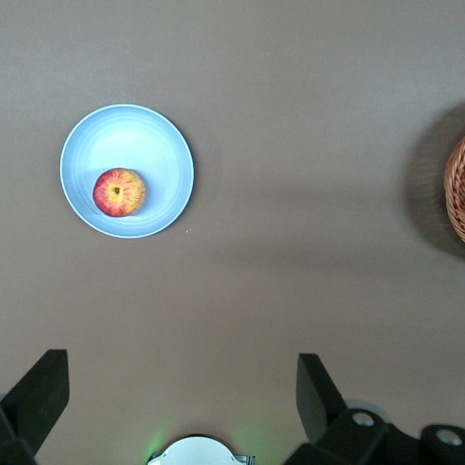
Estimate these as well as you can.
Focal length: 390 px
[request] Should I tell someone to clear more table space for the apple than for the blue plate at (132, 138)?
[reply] no
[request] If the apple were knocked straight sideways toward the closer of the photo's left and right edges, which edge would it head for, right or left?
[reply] left
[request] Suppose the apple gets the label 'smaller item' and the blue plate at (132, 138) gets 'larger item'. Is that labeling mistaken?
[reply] no
